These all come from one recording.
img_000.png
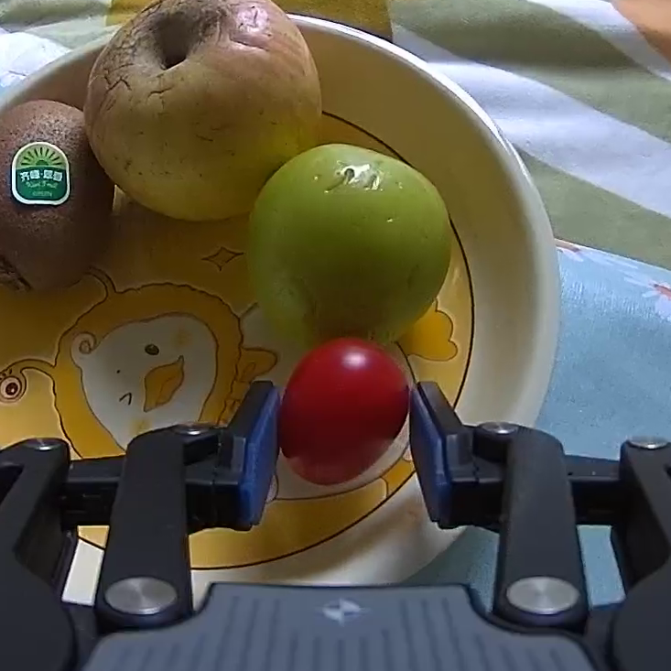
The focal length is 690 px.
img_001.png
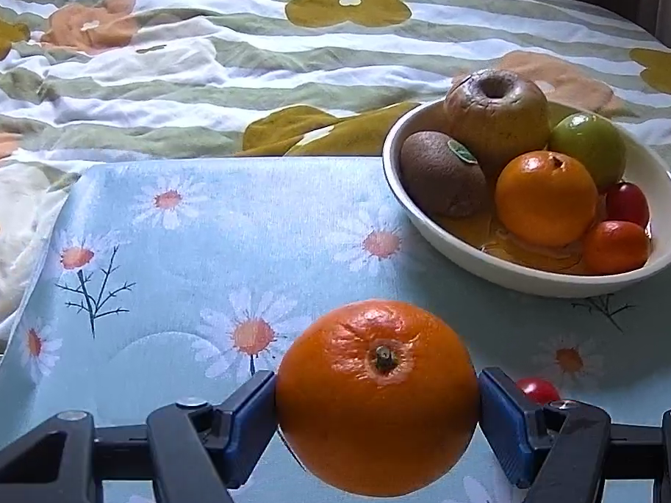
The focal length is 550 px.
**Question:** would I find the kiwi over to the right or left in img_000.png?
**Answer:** left

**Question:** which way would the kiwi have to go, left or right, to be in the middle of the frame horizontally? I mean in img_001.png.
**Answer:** left

